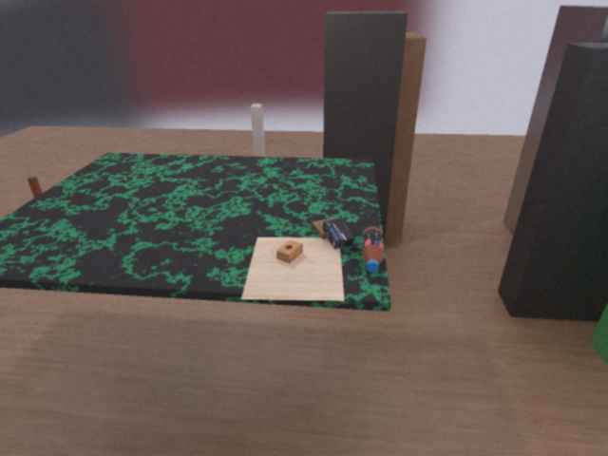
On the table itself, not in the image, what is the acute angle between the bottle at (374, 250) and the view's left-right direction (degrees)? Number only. 81
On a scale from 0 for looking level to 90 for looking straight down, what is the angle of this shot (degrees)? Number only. 30
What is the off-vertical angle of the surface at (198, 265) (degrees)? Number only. 90
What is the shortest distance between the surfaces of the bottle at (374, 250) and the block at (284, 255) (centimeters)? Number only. 16.9
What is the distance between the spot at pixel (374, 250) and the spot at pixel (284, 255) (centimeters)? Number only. 24.7
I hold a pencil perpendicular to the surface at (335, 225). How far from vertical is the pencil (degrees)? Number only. 15
